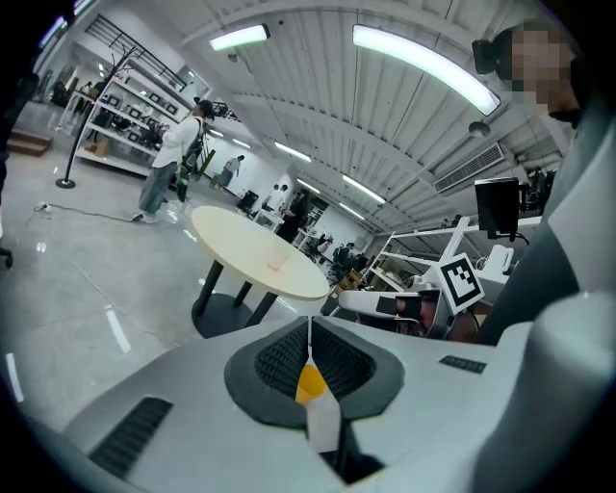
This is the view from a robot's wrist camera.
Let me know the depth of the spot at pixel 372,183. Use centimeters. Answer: 359.3
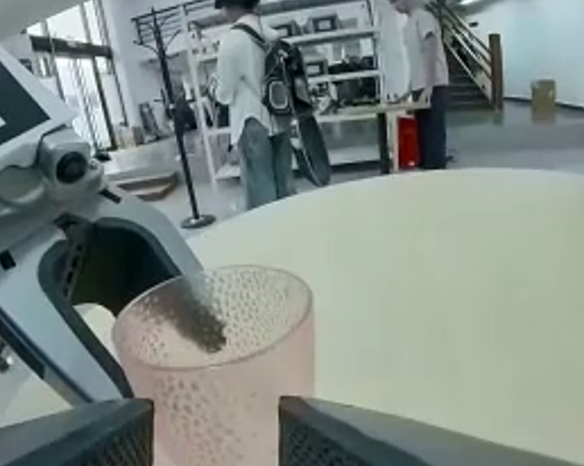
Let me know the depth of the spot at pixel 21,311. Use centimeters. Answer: 11.3
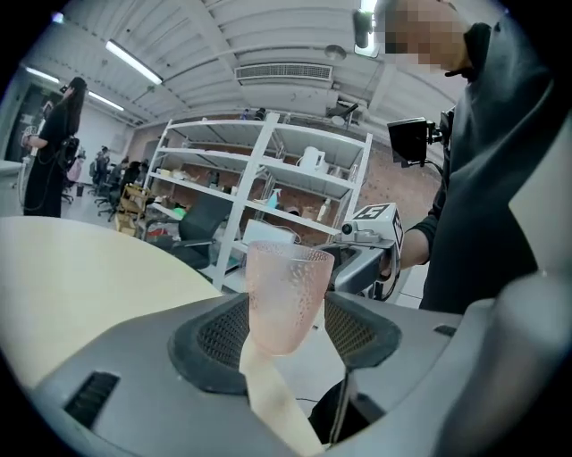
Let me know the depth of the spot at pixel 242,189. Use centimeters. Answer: 124.0
